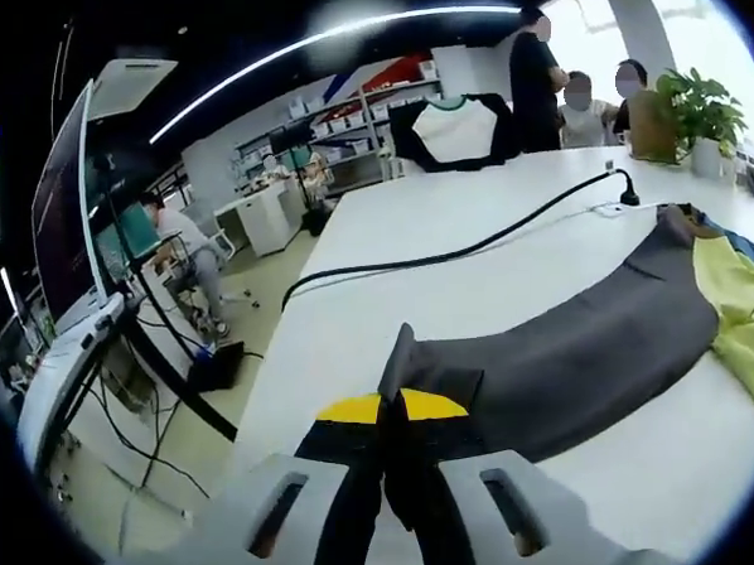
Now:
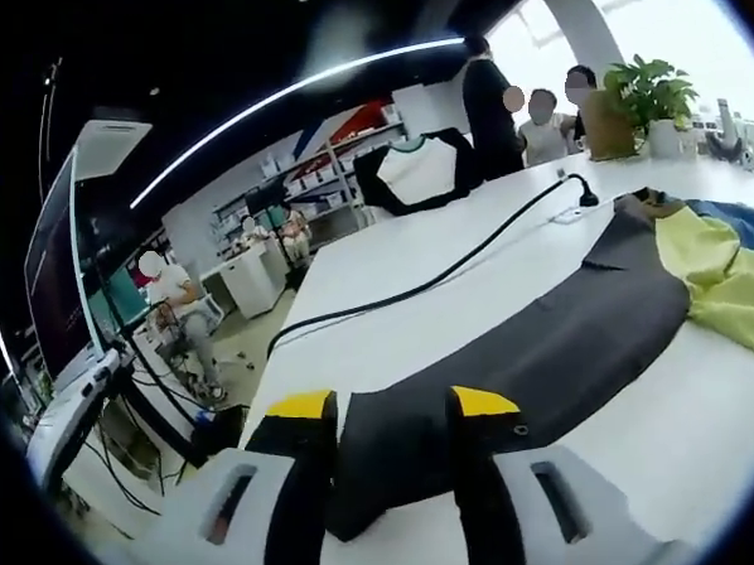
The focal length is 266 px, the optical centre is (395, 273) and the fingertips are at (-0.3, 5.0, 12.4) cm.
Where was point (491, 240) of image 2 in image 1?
[533, 217]
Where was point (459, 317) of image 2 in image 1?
[495, 293]
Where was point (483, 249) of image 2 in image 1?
[524, 225]
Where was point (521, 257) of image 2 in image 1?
[562, 242]
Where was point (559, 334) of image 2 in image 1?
[596, 333]
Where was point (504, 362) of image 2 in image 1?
[539, 352]
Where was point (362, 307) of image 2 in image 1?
[388, 264]
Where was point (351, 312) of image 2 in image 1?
[375, 268]
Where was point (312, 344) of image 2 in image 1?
[331, 299]
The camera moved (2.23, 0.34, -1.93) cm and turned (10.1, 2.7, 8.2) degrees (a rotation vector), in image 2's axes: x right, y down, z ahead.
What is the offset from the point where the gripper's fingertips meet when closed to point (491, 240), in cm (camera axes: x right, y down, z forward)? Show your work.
In image 1: (533, 217)
Lens distortion: too large to triangulate
Depth ≈ 32.1 cm
Right of the camera ≈ 12.2 cm
Down from the camera ≈ -4.2 cm
From the fingertips = (right, down, depth) - fingertips = (12.2, -4.2, 32.1) - (-0.3, 5.0, 12.4) = (12.5, -9.2, 19.7) cm
Would the fingertips close on that exact spot? no
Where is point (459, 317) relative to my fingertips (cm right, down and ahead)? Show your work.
In image 1: (495, 293)
Lens distortion: too large to triangulate
Depth ≈ 23.4 cm
Right of the camera ≈ 5.9 cm
Down from the camera ≈ 4.0 cm
From the fingertips = (right, down, depth) - fingertips = (5.9, 4.0, 23.4) - (-0.3, 5.0, 12.4) = (6.2, -1.0, 11.0) cm
Would the fingertips close on that exact spot? no
